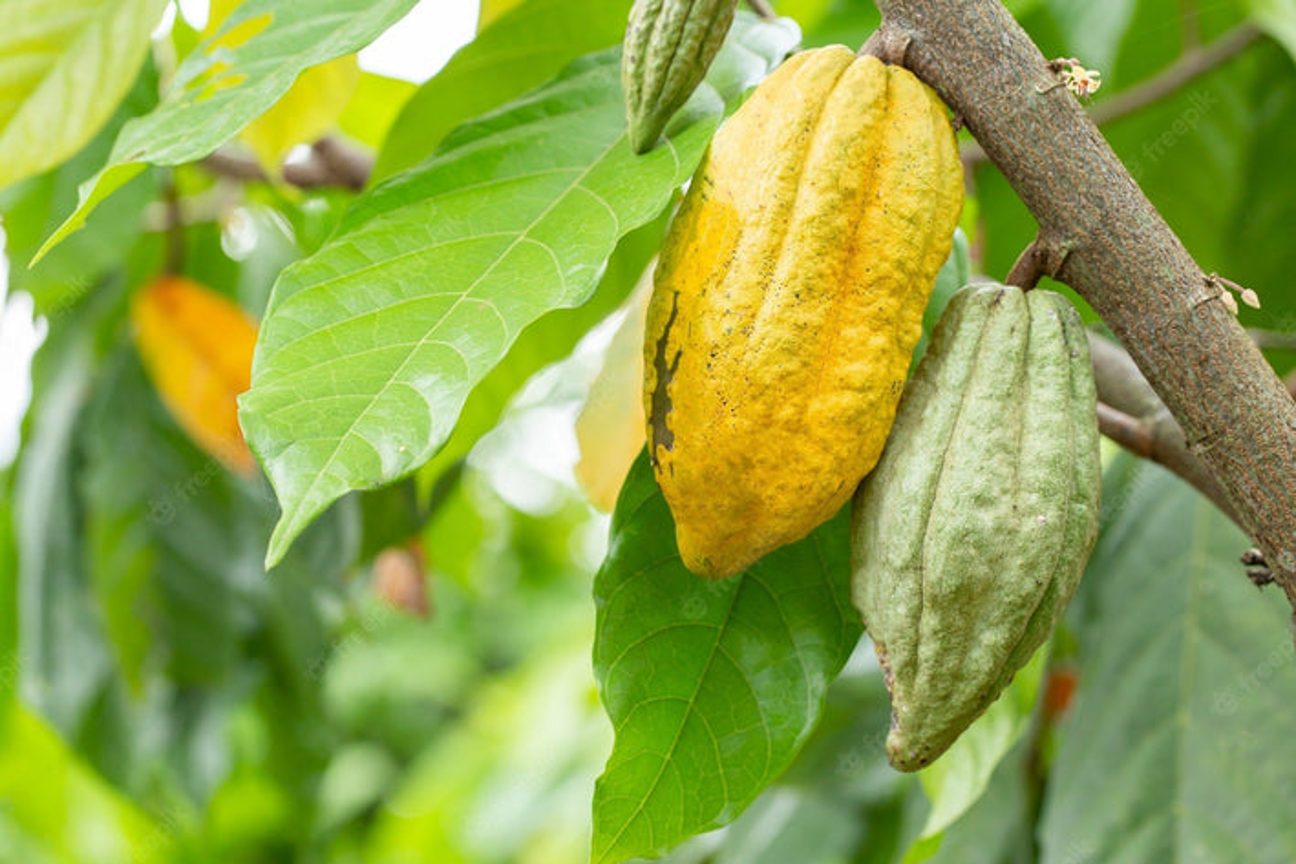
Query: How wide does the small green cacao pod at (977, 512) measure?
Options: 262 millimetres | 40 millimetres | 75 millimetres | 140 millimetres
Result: 75 millimetres
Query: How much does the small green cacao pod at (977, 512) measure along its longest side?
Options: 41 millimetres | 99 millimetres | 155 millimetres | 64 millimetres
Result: 155 millimetres
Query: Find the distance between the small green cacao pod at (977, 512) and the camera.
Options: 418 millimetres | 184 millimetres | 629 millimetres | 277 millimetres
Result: 629 millimetres
